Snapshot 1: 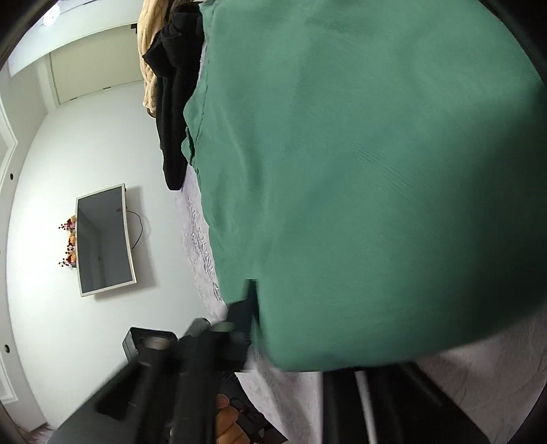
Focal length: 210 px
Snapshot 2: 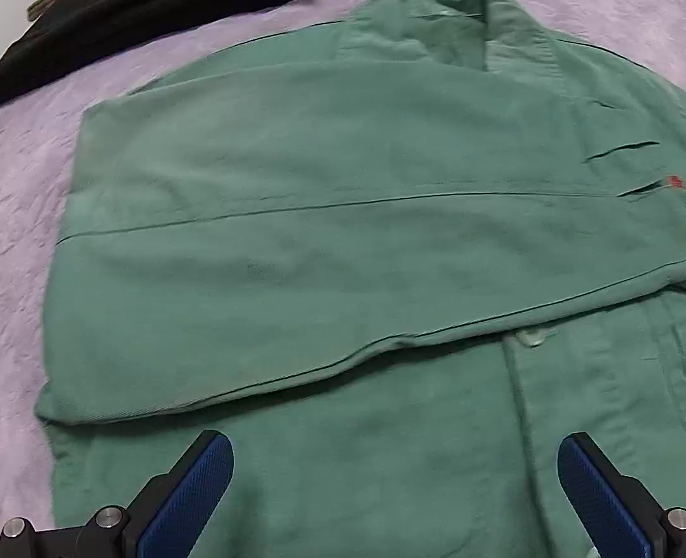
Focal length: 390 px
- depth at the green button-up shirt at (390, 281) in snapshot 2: 0.14 m
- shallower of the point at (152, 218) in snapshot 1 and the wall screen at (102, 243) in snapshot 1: the wall screen at (102, 243) in snapshot 1
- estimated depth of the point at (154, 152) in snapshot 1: 1.42 m
